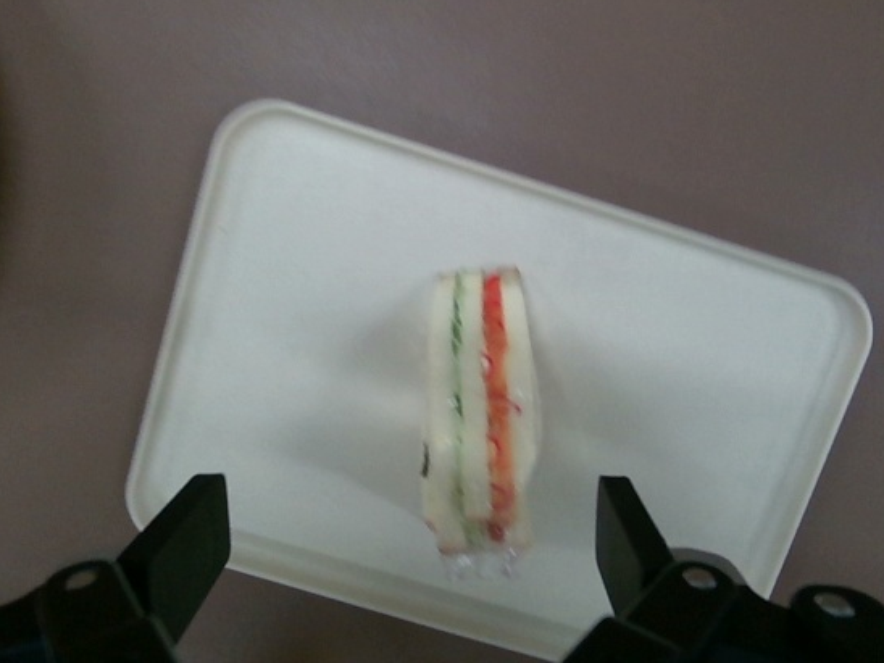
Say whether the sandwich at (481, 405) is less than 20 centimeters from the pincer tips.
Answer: Yes.
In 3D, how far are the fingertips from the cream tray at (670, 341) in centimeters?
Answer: About 23.4 centimeters.
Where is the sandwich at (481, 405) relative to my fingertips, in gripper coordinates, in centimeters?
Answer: Right 2.1 centimeters, then down 2.7 centimeters, then forward 13.1 centimeters.
